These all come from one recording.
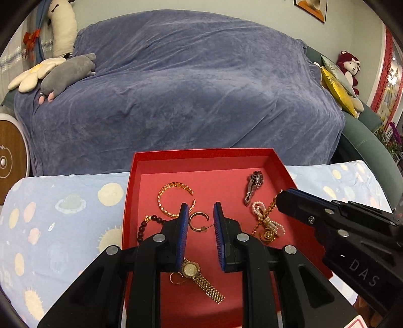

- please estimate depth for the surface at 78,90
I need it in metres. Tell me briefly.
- It's 0.532 metres away.
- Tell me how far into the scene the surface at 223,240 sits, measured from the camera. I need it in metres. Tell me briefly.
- It's 0.080 metres away.
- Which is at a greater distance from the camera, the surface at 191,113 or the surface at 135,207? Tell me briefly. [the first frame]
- The surface at 191,113, it's more distant.
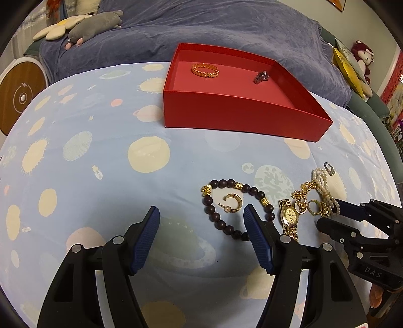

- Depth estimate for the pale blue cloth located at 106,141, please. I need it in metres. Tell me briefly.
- Around 0.155 metres.
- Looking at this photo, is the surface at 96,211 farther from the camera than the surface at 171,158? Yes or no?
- no
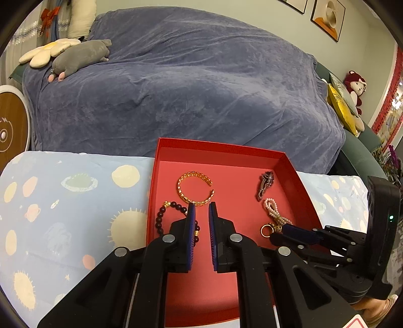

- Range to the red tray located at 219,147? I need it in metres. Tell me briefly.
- I'd estimate 0.257 metres.
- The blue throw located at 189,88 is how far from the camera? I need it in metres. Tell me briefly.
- The camera is 0.601 metres from the blue throw located at 189,88.
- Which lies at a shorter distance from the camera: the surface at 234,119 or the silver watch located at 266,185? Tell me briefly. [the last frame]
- It's the silver watch located at 266,185.
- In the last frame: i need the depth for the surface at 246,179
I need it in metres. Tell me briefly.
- About 0.277 metres from the camera.
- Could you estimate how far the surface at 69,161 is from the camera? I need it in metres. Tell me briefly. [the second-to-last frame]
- Somewhere near 0.134 metres.
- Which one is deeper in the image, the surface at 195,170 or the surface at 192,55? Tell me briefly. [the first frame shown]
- the surface at 192,55
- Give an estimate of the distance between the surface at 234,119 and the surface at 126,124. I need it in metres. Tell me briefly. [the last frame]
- Around 0.497 metres, point to point.
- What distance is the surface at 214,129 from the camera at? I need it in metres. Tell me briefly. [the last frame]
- 0.692 metres.
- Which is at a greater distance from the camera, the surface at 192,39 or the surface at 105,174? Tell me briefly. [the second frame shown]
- The surface at 192,39 is farther.
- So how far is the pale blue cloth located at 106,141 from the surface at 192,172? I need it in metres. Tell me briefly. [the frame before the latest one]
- roughly 0.109 metres
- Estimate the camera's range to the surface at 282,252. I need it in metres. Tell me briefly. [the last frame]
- It's 0.063 metres away.
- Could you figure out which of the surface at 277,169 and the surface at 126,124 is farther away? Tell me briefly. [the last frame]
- The surface at 126,124 is deeper.
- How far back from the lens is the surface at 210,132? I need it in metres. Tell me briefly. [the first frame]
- Somewhere near 0.687 metres.
